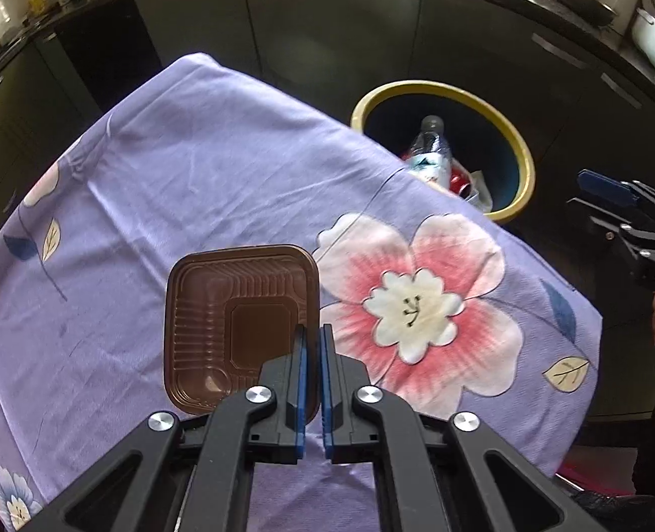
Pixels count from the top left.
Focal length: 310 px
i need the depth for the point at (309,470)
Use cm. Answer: 16.2 centimetres from the camera.
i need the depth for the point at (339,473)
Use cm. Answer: 16.1 centimetres from the camera.
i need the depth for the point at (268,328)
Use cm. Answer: 14.8 centimetres from the camera.
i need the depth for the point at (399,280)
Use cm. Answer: 21.0 centimetres from the camera.
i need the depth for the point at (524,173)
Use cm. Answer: 31.0 centimetres from the camera.
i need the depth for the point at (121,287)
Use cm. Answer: 20.7 centimetres from the camera.
